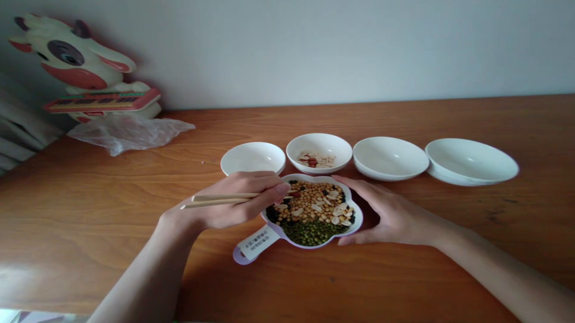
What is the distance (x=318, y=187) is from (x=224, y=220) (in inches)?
6.97

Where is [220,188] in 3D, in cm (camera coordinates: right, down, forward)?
(-7.7, 4.1, 20.9)

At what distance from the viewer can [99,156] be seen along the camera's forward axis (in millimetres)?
434

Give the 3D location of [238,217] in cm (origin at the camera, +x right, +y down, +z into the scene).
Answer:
(-5.1, 7.7, 19.2)

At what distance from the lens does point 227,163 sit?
331 millimetres

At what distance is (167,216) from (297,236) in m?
0.165

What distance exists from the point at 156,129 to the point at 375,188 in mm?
497

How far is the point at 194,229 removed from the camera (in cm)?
19.5

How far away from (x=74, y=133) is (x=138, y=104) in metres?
0.159

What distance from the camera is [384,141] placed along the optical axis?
34.4cm

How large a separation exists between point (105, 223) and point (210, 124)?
0.366m

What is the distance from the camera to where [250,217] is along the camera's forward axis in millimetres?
195

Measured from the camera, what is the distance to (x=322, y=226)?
271 millimetres

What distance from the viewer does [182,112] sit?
561 millimetres

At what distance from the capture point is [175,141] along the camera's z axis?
0.465 m

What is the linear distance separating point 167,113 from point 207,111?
0.406 feet

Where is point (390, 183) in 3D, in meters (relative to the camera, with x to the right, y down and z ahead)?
(0.181, 0.052, 0.341)

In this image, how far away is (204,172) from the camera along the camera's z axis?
1.250ft
